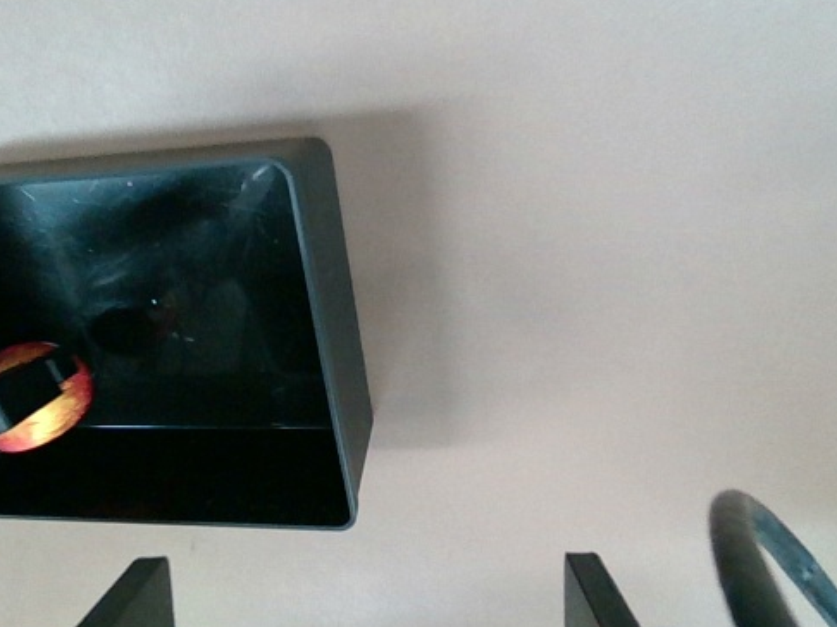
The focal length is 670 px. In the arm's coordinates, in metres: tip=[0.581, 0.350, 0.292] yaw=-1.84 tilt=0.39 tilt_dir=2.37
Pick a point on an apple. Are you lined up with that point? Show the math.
Apple: pixel (61, 414)
Going straight down, the gripper lands at: (480, 210)
Gap right in the picture ≈ -0.271 m
Gap up in the picture ≈ -0.127 m
Picture right, in the arm's axes = (cos(yaw), sin(yaw)) = (cos(-1.84), sin(-1.84)) = (-0.266, -0.964)
Picture up, in the arm's axes = (-sin(yaw), cos(yaw)) = (0.964, -0.266)
Move = gap right × picture right + gap up × picture up = -0.271 × (-0.266, -0.964) + (-0.127) × (0.964, -0.266) = (-0.050, 0.295) m
New position = tip + move = (0.581, 0.350) + (-0.050, 0.295) = (0.531, 0.645) m
Length of the move = √((-0.050)² + 0.295²) = 0.299 m
Lined up (within 0.02 m)? 0.299 ≥ 0.02, so no
